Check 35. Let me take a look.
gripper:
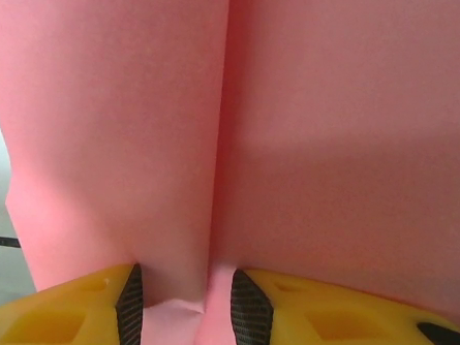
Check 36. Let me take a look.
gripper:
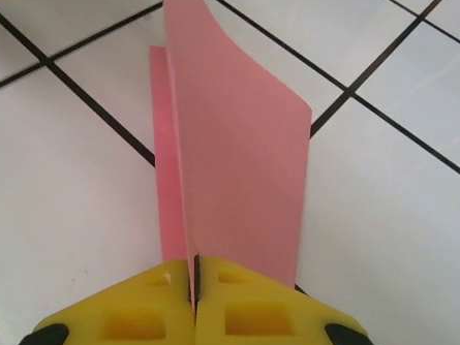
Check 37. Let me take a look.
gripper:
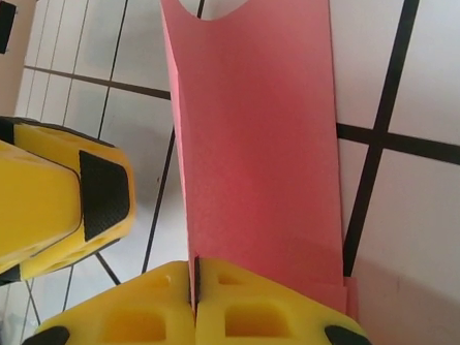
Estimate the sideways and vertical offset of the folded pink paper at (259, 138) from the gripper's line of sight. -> Right: 0.021 m, up: 0.014 m
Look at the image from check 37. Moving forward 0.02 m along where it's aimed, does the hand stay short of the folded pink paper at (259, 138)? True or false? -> True
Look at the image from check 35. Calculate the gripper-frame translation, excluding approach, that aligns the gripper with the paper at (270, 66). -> Right: 0.011 m, up: 0.053 m
